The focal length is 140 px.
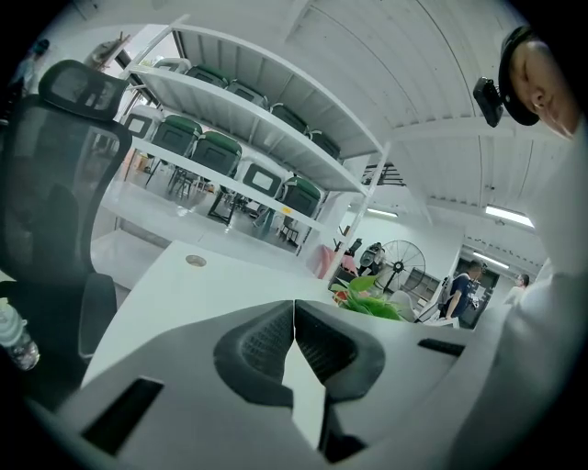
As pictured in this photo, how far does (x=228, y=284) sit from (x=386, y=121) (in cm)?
266.8

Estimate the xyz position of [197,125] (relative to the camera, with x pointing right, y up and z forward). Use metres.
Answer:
(-0.611, 0.688, 0.648)

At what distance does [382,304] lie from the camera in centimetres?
22.1

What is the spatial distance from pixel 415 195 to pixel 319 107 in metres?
2.877

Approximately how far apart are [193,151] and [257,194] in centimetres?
49.8

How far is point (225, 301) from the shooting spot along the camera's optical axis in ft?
0.888

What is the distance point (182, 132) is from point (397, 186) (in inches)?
173.70

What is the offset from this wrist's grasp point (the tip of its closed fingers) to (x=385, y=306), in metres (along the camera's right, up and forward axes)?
(0.167, -0.085, 0.107)

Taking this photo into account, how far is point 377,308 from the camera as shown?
8.76 inches

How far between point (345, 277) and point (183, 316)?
59.4cm

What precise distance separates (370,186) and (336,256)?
0.647 meters

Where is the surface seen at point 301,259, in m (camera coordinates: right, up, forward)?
(0.098, -0.297, 1.540)

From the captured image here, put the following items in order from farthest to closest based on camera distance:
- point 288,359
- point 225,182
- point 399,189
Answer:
1. point 399,189
2. point 225,182
3. point 288,359

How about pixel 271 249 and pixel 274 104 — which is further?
pixel 271 249

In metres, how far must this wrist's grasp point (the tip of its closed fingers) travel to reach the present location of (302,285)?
0.447

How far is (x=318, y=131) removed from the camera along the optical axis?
2.852 feet

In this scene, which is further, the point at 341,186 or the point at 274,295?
the point at 341,186

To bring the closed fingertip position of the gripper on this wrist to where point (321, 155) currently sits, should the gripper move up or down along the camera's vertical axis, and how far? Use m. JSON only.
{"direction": "up", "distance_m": 0.545}

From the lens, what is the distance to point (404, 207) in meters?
3.787

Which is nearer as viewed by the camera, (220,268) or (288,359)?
(288,359)

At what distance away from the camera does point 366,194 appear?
1.035 metres

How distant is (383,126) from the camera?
154.7 centimetres

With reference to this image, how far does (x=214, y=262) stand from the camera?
1.271ft

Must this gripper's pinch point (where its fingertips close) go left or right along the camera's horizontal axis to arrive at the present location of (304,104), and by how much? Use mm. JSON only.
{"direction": "right", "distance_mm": 84}

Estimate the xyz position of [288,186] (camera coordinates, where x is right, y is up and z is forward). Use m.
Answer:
(-0.029, 0.324, 0.945)

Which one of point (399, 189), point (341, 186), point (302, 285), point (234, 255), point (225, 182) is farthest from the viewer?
point (399, 189)

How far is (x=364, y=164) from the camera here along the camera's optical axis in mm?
1494
